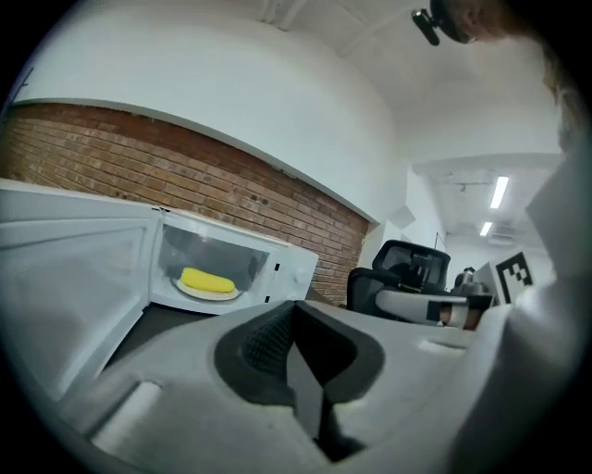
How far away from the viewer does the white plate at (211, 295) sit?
Close to 323mm.

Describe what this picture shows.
A wide-angle view past a dark gripper shows an open white microwave with a yellow corn-like item on a plate inside, with a brick wall and a black office chair behind.

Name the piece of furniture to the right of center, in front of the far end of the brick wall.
A black office chair.

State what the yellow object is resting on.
The yellow object is resting on a white plate.

